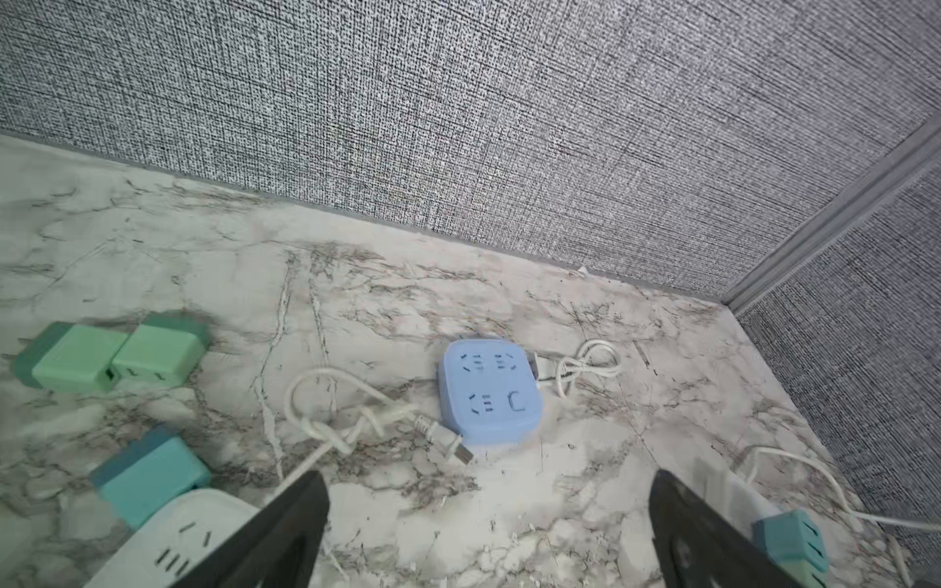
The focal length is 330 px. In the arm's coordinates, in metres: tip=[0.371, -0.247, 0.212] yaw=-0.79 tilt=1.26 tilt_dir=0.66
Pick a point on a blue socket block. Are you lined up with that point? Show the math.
Blue socket block: at (489, 392)
Spot straight below the gripper: (381, 576)
Error right in the image ≈ 0.071 m
Error up in the image ≈ 0.130 m
Image right, in the arm's axes = (cos(yaw), sin(yaw)) = (cos(-0.79), sin(-0.79)) = (0.704, -0.710)
Image up, in the arm's axes = (-sin(yaw), cos(yaw)) = (0.710, 0.704)
Move = error right * image right + error up * image up = 0.071 * (0.704, -0.710) + 0.130 * (0.710, 0.704) = (0.142, 0.041) m
New position = tip + move = (0.371, -0.247) + (0.142, 0.041) = (0.513, -0.206) m
Distance to move = sqrt(0.142^2 + 0.041^2) = 0.148 m
Lined up (within 0.02 m)? 0.148 >= 0.02, so no
